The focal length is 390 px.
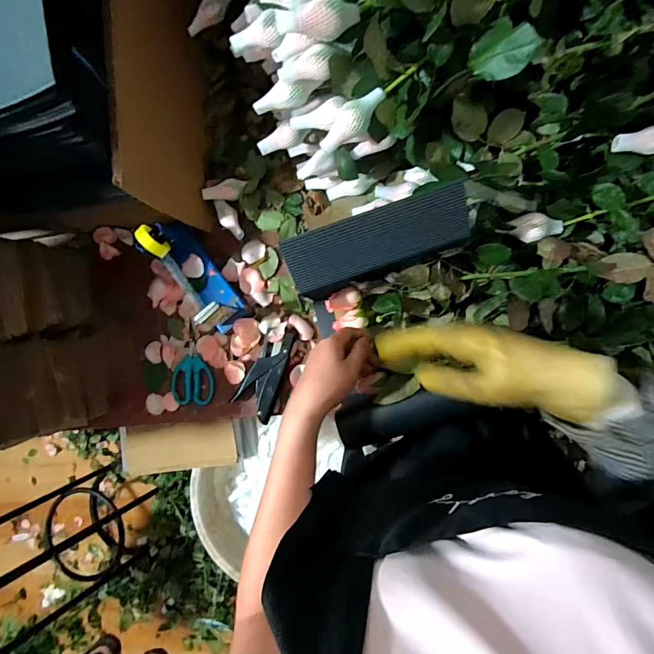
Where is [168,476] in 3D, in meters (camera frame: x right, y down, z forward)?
(-0.574, 0.540, 1.426)

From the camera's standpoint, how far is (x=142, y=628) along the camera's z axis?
1614mm

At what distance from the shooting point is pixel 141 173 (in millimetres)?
602

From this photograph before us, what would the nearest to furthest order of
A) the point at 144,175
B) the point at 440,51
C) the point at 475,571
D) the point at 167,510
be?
1. the point at 475,571
2. the point at 440,51
3. the point at 144,175
4. the point at 167,510

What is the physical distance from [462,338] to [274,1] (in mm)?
441

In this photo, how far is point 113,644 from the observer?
160.9cm

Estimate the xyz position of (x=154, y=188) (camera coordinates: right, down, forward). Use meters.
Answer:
(-0.273, -0.219, 0.623)

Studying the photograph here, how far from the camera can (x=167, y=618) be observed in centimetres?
157.8

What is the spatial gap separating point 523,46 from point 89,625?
7.329ft

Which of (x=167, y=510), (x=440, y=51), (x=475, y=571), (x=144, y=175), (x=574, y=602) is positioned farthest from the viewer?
(x=167, y=510)

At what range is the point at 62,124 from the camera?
43.2cm

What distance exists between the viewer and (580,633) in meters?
0.191

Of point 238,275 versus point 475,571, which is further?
point 238,275

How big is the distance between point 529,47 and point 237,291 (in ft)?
1.622

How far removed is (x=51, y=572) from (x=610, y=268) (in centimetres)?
214.2

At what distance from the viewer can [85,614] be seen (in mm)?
1583

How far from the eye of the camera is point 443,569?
24.1cm

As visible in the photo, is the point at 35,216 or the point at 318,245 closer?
the point at 318,245

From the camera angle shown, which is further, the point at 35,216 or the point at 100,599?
the point at 100,599

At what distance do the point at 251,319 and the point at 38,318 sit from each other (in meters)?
0.336

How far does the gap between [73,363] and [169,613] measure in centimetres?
140.2

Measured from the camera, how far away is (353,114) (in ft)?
1.396

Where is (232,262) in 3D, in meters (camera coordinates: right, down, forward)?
(-0.165, -0.113, 0.689)
